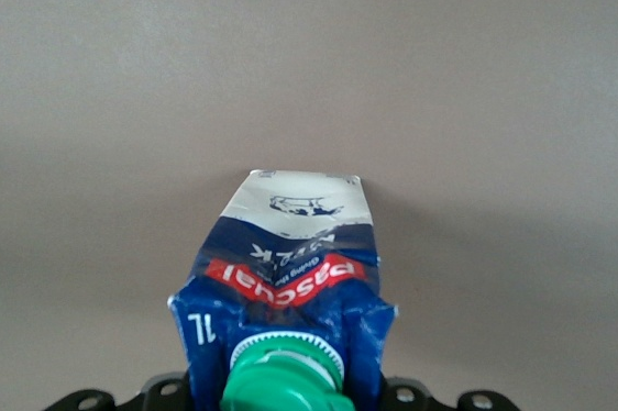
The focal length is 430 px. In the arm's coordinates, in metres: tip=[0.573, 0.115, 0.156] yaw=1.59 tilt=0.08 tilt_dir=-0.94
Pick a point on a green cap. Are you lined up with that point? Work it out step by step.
Green cap: pixel (289, 406)
Where the gripper would land: (315, 247)
Gap right in the picture ≈ 0.007 m (measured in the arm's xy plane; from this camera angle, the point appears left of the landing spot)
Gap up in the picture ≈ 0.020 m (measured in the arm's xy plane; from this camera angle, the point appears below the landing spot)
Picture right, in the arm's axes = (cos(yaw), sin(yaw)) = (cos(1.59), sin(1.59)) = (-0.019, 1.000)
Picture up, in the arm's axes = (-sin(yaw), cos(yaw)) = (-1.000, -0.019)
Move = gap right × picture right + gap up × picture up = 0.007 × (-0.019, 1.000) + 0.020 × (-1.000, -0.019) = (-0.020, 0.007) m
Goal = tip + move = (0.573, 0.115) + (-0.020, 0.007) = (0.553, 0.122) m
Length of the move = √((-0.020)² + 0.007²) = 0.021 m
Lined up (within 0.02 m)? 0.021 ≥ 0.02, so no
